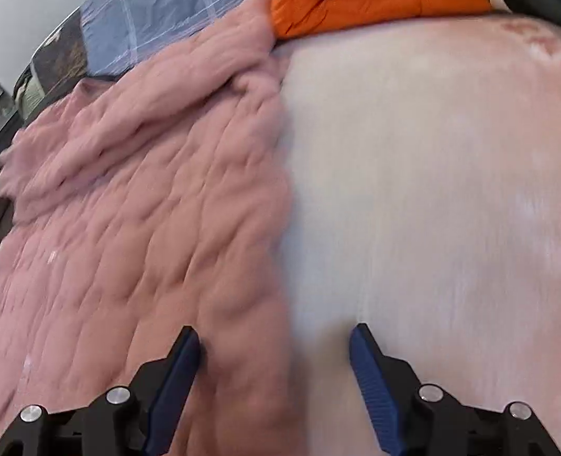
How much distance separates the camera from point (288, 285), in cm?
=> 14.0 centimeters, roughly.
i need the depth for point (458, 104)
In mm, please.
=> Close to 149 millimeters.
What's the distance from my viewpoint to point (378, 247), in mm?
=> The depth is 131 millimeters.
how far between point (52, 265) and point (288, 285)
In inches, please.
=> About 9.1 inches.
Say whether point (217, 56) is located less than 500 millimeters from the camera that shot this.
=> yes
